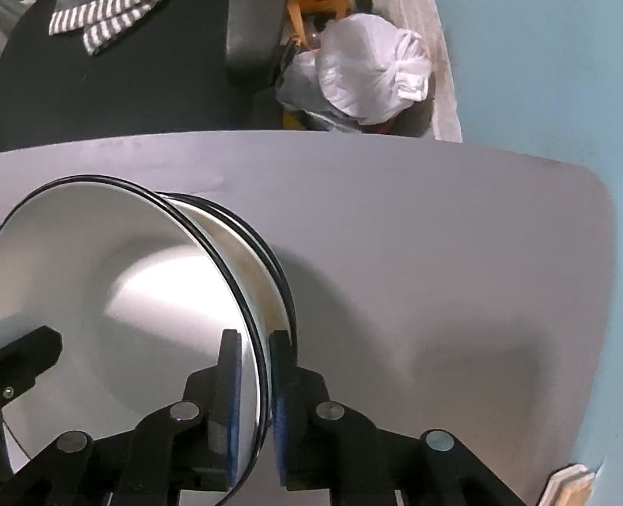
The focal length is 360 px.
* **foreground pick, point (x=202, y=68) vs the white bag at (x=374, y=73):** point (x=202, y=68)
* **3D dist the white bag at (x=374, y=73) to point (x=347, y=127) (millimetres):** 133
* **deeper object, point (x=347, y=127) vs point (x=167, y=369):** point (x=347, y=127)
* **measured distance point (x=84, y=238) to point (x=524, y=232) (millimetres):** 234
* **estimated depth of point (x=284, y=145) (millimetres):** 192
